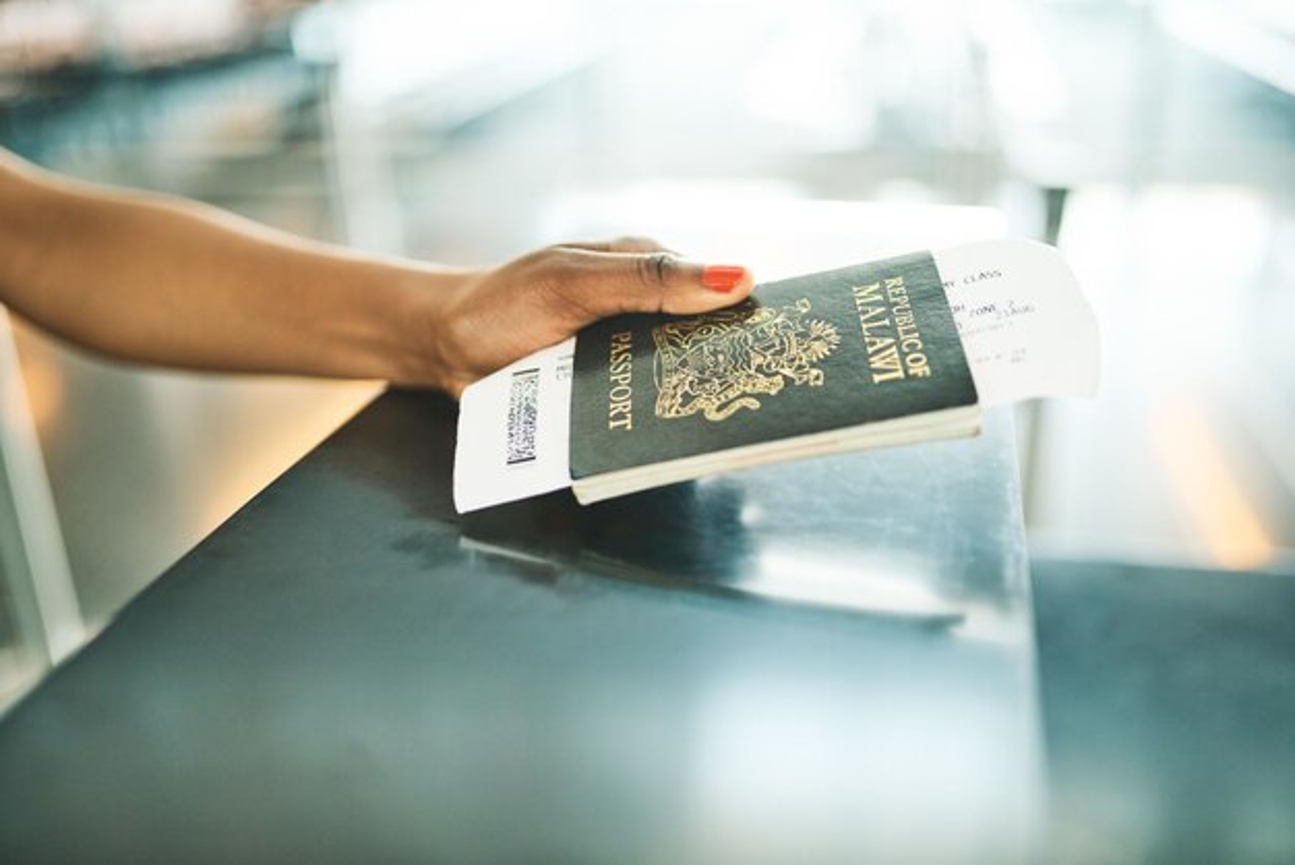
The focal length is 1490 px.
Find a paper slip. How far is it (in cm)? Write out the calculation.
Position in the image: (983, 303)
Opposite edges: (462, 445), (1089, 309)
Size in the image = √((1089 - 462)² + (445 - 309)²) = 642 px
Real size ≈ 20.2 cm
Distance = focal length × real size / size in the image = 1490 × 20.2 / 642 = 46.9 cm
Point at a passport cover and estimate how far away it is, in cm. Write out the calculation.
Position in the image: (766, 369)
Opposite edges: (571, 410), (956, 327)
Size in the image = √((956 - 571)² + (410 - 327)²) = 394 px
Real size ≈ 12.3 cm
Distance = focal length × real size / size in the image = 1490 × 12.3 / 394 = 46.5 cm
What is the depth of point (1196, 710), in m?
0.580
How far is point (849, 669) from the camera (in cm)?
38.8
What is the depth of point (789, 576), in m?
0.426
